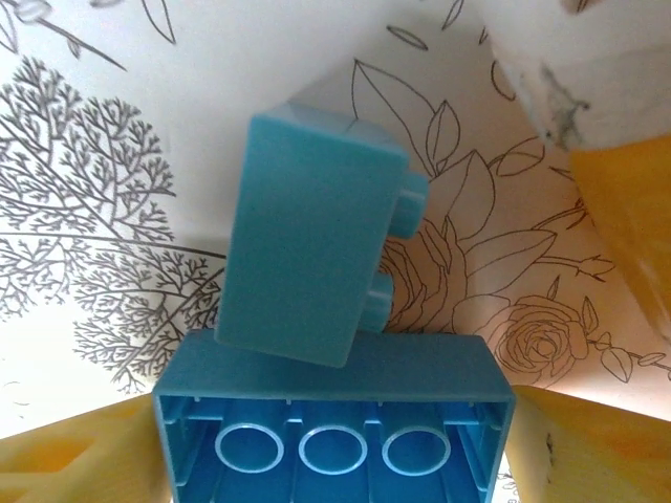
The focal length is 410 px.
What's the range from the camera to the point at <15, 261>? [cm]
8.7 centimeters
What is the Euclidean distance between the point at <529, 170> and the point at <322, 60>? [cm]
4.5 centimeters
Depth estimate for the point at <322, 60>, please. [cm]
7.2 centimeters
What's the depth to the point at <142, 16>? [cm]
6.9 centimeters
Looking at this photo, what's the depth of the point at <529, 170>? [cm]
7.9 centimeters
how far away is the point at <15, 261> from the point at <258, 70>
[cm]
6.7 centimeters
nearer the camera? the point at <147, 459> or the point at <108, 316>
The point at <147, 459>
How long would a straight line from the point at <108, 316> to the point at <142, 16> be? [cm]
6.3 centimeters
